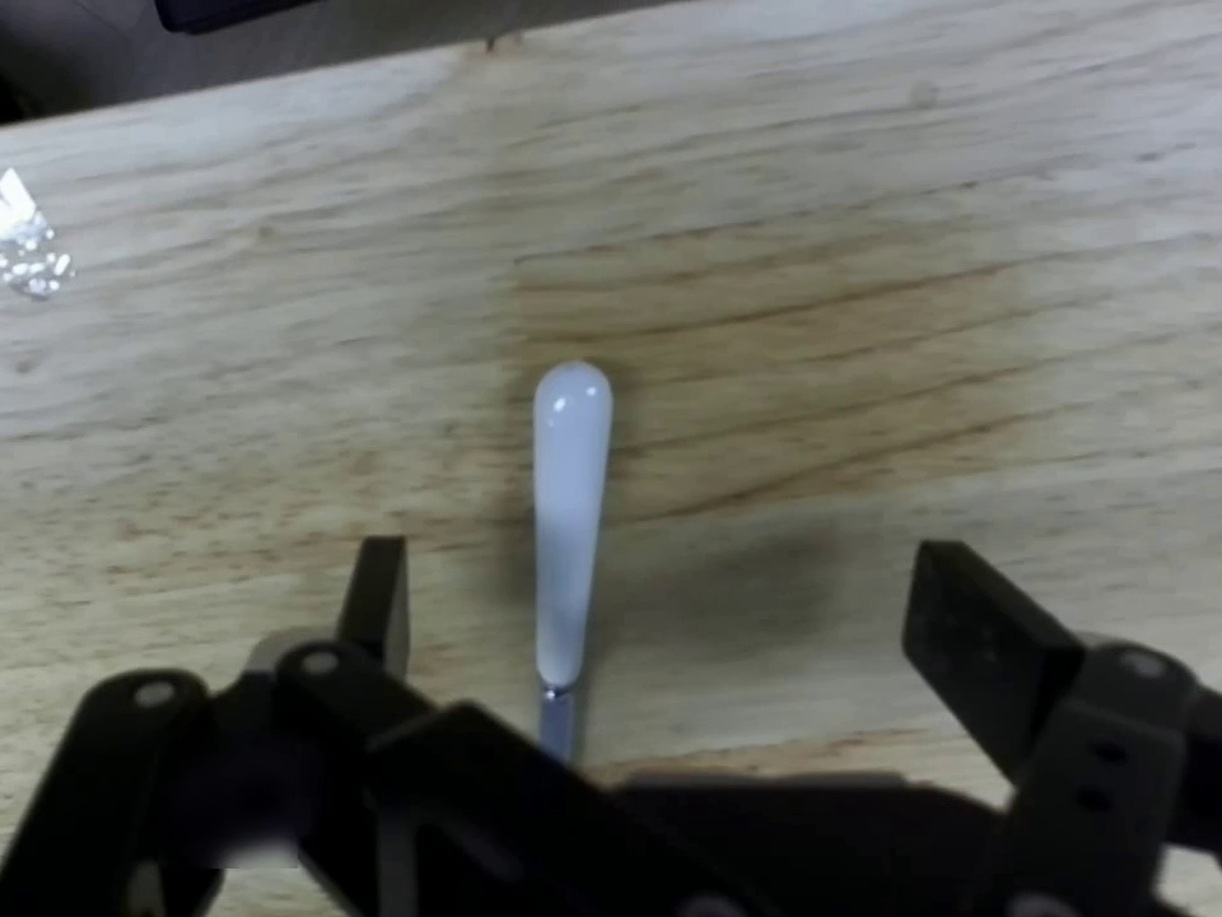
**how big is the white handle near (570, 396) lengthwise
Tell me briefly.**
around 6.2 cm

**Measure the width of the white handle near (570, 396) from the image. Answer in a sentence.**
It measures about 1.1 cm.

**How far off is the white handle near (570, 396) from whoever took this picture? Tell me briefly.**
Roughly 16.2 cm.

